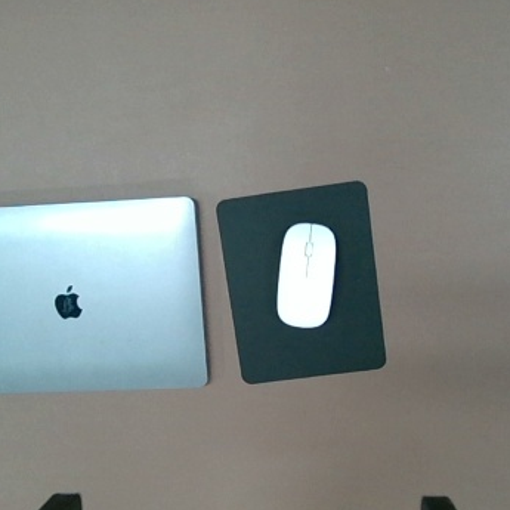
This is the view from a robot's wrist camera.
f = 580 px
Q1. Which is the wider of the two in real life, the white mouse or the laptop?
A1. the laptop

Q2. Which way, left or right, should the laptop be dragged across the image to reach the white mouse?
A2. right

